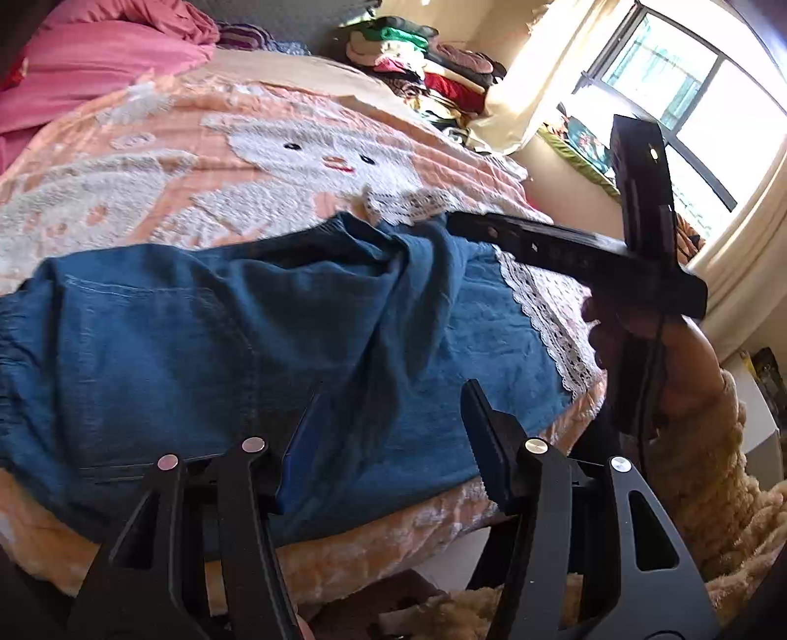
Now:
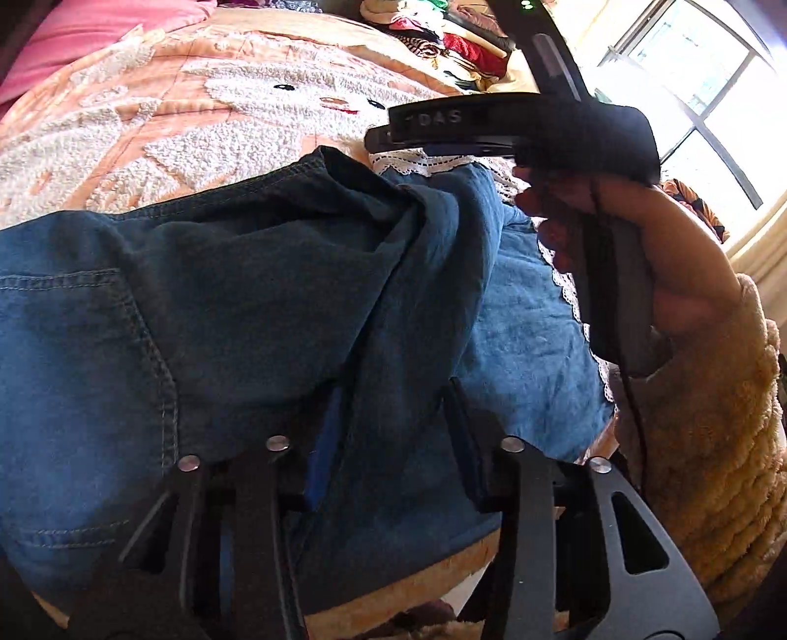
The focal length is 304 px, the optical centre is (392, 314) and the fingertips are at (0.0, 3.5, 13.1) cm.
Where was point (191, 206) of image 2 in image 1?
[251, 249]
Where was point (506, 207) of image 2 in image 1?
[471, 245]
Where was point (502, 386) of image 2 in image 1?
[470, 373]
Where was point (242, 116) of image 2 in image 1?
[265, 175]
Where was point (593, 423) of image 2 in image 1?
[553, 406]
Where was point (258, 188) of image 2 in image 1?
[298, 239]
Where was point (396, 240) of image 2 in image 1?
[390, 272]
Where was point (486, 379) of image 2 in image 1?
[457, 367]
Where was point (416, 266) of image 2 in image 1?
[404, 290]
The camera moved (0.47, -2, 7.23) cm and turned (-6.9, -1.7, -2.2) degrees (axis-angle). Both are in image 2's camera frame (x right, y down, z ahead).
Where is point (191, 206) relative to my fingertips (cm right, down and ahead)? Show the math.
Match in image 1: (251, 249)
Lens distortion: too large to triangulate
Depth ≈ 11.4 cm
Right of the camera ≈ -9.6 cm
Down from the camera ≈ -5.1 cm
From the fingertips = (right, down, depth) - fingertips = (-9.6, -5.1, 11.4) - (0.0, 3.5, 13.1) = (-9.6, -8.6, -1.7) cm
Between the fingers? no
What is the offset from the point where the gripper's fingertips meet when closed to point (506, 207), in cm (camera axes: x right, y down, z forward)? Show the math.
Match in image 1: (471, 245)
Lens distortion: too large to triangulate
Depth ≈ 22.4 cm
Right of the camera ≈ 9.3 cm
Down from the camera ≈ -8.7 cm
From the fingertips = (right, down, depth) - fingertips = (9.3, -8.7, 22.4) - (0.0, 3.5, 13.1) = (9.3, -12.2, 9.3) cm
Between the fingers? no
